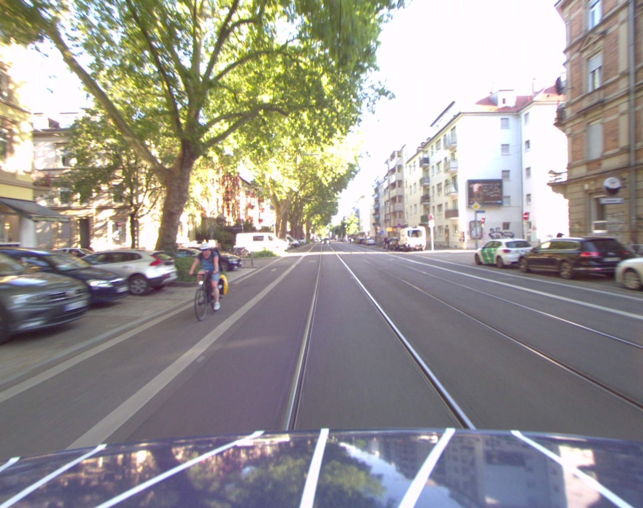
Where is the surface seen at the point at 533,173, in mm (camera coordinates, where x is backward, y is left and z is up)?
(-36191, -21007, 8015)

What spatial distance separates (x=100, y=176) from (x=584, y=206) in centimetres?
3245

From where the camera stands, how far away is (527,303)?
29.1 ft

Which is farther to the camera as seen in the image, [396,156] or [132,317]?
[396,156]

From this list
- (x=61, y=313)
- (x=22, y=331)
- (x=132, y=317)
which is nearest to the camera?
(x=22, y=331)

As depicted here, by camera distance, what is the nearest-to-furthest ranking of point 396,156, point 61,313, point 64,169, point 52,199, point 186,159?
point 61,313 < point 186,159 < point 52,199 < point 64,169 < point 396,156

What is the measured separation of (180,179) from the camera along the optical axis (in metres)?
15.3

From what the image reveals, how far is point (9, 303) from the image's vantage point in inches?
239

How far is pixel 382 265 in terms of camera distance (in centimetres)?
2102

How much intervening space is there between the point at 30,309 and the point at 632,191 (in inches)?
905

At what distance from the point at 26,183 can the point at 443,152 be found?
40.6 metres

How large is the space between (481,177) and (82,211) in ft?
131

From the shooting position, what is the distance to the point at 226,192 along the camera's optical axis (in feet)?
218

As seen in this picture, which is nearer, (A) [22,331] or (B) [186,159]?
(A) [22,331]

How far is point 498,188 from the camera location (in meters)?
37.9

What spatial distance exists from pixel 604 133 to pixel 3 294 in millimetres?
24745

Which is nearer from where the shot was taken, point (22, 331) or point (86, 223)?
point (22, 331)

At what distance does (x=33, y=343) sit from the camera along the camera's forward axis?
6.92 m

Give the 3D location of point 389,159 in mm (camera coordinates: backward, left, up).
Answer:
(-74480, -13909, 19205)

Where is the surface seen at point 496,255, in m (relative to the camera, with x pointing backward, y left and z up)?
(-18.51, -8.80, -0.03)

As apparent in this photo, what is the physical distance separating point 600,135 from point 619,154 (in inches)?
86.7

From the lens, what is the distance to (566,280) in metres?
13.1

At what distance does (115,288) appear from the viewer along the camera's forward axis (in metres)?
9.80
